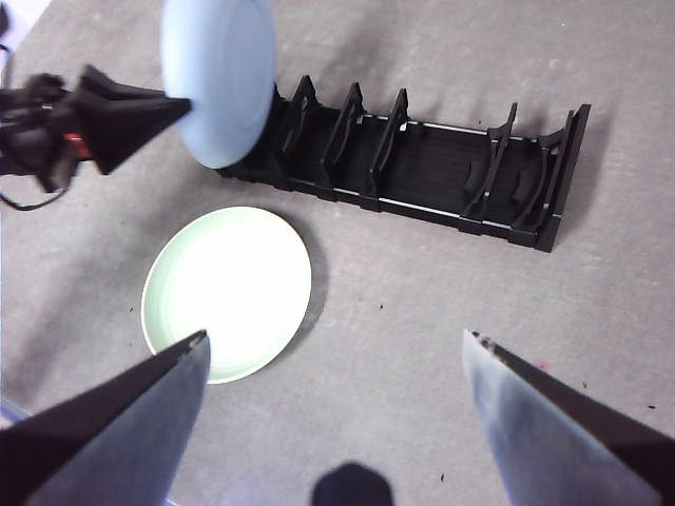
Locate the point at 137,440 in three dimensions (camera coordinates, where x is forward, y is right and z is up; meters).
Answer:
(0.090, -0.039, -0.036)

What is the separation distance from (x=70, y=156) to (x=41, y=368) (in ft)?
1.000

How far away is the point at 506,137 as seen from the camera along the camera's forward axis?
1.483 ft

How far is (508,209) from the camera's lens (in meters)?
0.483

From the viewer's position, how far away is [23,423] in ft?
0.255

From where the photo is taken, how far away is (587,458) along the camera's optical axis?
0.082 m

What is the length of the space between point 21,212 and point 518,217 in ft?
2.162

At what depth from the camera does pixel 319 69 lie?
633 mm

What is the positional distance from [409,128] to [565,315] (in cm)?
25.9

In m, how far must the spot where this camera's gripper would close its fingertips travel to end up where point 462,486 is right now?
0.347

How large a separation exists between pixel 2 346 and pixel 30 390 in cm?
8.0

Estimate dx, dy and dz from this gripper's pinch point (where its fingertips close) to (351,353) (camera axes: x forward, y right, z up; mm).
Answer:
(348, 6, -78)

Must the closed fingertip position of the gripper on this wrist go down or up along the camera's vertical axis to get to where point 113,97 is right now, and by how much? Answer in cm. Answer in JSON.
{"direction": "up", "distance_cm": 15.7}

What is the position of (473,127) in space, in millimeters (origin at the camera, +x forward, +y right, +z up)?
(542, 144, 142)

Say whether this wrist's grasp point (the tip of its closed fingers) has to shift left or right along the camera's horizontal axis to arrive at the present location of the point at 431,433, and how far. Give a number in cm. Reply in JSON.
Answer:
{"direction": "right", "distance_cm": 7.9}

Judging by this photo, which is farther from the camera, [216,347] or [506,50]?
[506,50]

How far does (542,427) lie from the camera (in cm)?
9.5

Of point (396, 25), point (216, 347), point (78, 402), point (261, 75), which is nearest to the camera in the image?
point (78, 402)

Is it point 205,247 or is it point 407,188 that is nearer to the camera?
point 407,188

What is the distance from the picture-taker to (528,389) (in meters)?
0.099

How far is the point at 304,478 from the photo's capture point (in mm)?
450

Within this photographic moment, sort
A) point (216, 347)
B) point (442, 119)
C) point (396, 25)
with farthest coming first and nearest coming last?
1. point (396, 25)
2. point (442, 119)
3. point (216, 347)

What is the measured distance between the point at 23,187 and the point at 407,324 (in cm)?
59.2

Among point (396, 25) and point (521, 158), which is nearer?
point (521, 158)

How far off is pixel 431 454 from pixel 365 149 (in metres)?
0.331

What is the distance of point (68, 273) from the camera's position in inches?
24.10

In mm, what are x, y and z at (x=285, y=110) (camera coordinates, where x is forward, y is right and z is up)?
(574, -73, 171)
